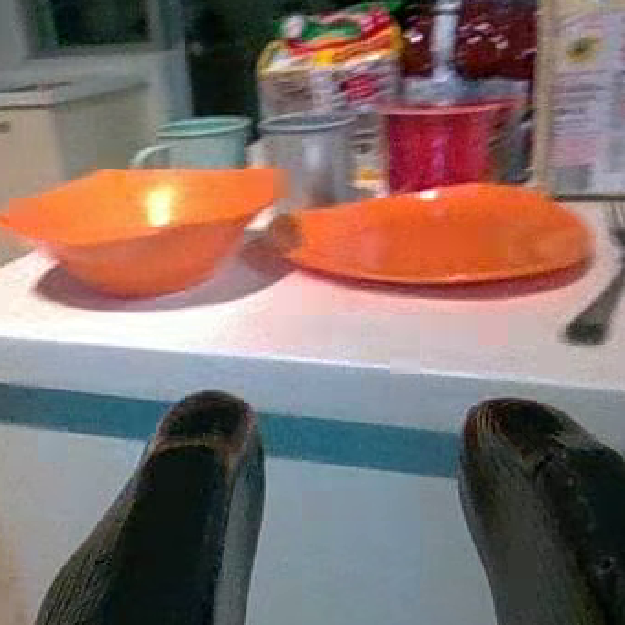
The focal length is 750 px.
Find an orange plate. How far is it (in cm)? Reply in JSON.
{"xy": [519, 219], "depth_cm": 55.2}
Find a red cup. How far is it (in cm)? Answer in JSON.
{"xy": [442, 145], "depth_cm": 61.4}
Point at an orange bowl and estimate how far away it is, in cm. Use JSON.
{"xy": [132, 250], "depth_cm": 42.6}
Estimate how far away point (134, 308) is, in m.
0.46
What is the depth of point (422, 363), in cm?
36.2
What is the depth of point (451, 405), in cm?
35.5
